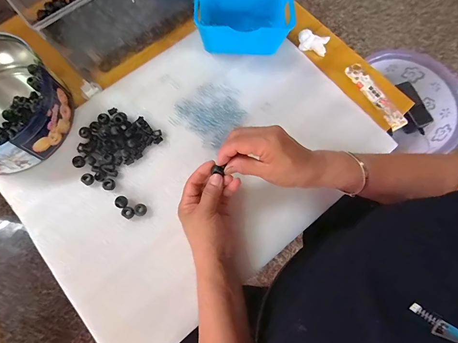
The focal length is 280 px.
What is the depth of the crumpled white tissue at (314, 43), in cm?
49.5
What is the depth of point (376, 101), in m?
0.47
